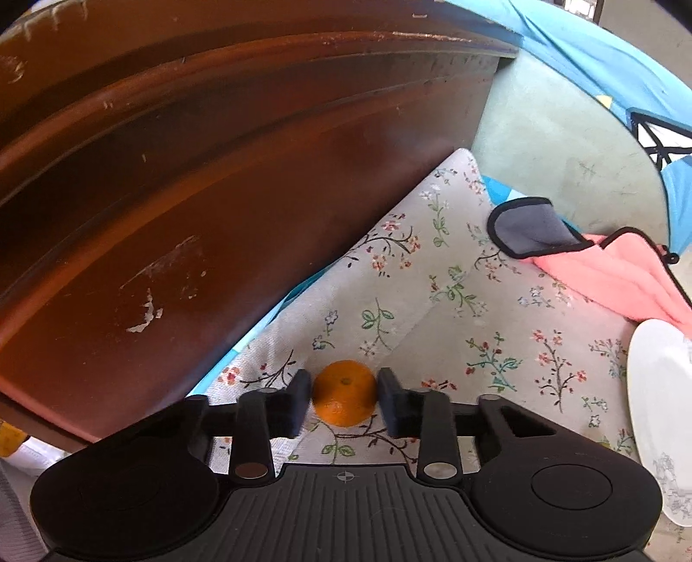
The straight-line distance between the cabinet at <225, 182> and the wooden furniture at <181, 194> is 17mm.
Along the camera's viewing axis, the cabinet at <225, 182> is 97mm out.
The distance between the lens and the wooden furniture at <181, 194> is 85mm.
